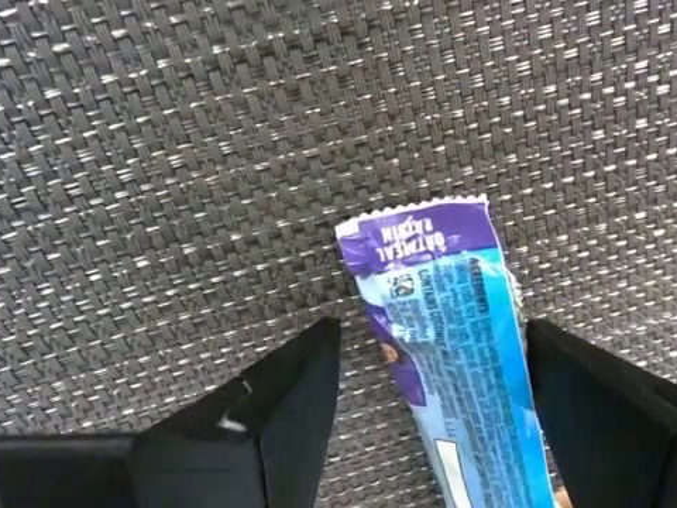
(1) Move the jaws to point at the blue-wrapped granola bar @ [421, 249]: how far each way? A rough figure will do.
Solution: left: 0in and up: 1in
(2) How far is the blue-wrapped granola bar from me, looking through this camera? A rough figure will do.
Solution: 3in
